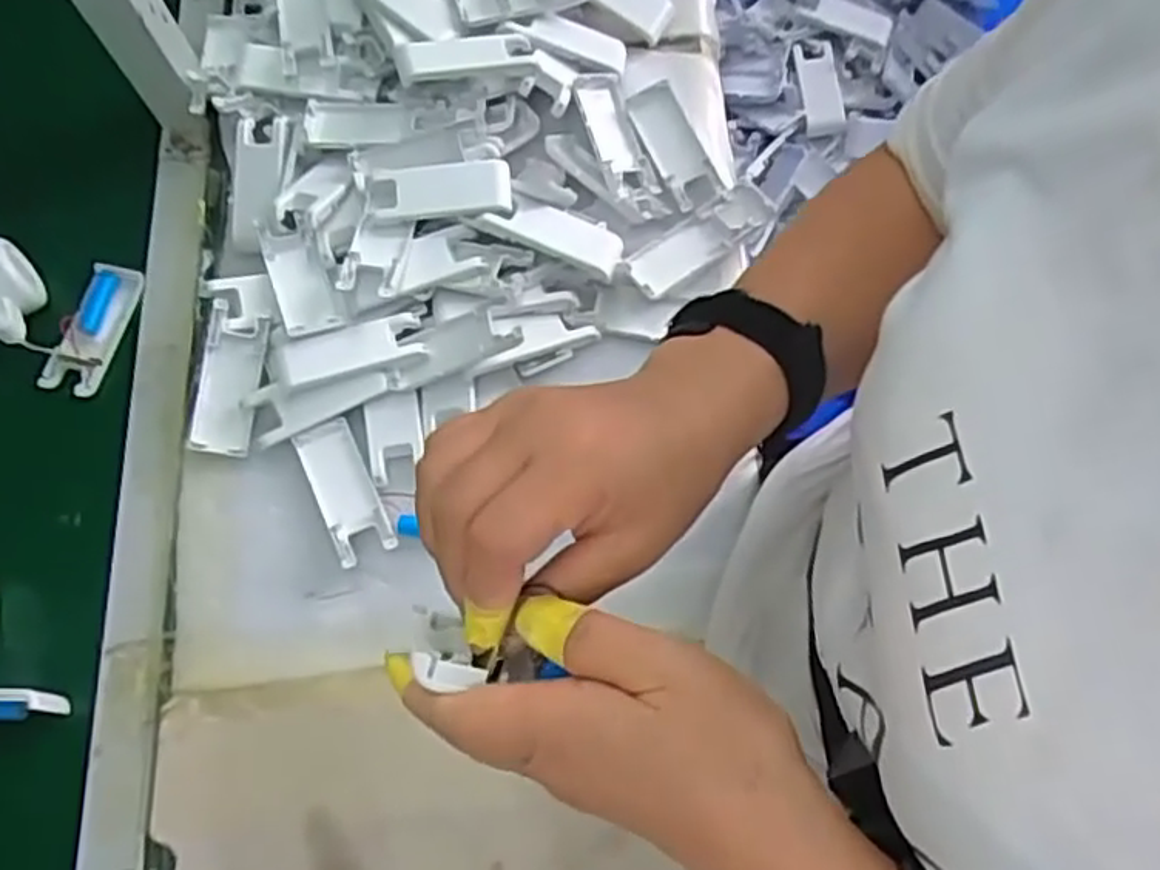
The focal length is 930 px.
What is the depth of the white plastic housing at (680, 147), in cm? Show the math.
Edge pixels: (643, 89), (705, 204)
True size ≈ 10.1 cm
Apparent size = √((705 - 643)² + (204 - 89)²) = 131 px
Depth = focal length · true size / apparent size = 930 · 10.1 / 131 = 71.7 cm
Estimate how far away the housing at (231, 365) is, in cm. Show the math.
Edge pixels: (244, 275), (226, 456)
True size ≈ 12.8 cm
Apparent size = √((244 - 226)² + (456 - 275)²) = 182 px
Depth = focal length · true size / apparent size = 930 · 12.8 / 182 = 65.4 cm
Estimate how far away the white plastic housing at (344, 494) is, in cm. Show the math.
Edge pixels: (303, 433), (356, 565)
True size ≈ 9.9 cm
Apparent size = √((356 - 303)² + (565 - 433)²) = 142 px
Depth = focal length · true size / apparent size = 930 · 9.9 / 142 = 64.8 cm
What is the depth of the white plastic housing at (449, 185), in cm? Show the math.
Edge pixels: (367, 195), (510, 186)
True size ≈ 10.3 cm
Apparent size = √((510 - 367)² + (195 - 186)²) = 143 px
Depth = focal length · true size / apparent size = 930 · 10.3 / 143 = 67.0 cm
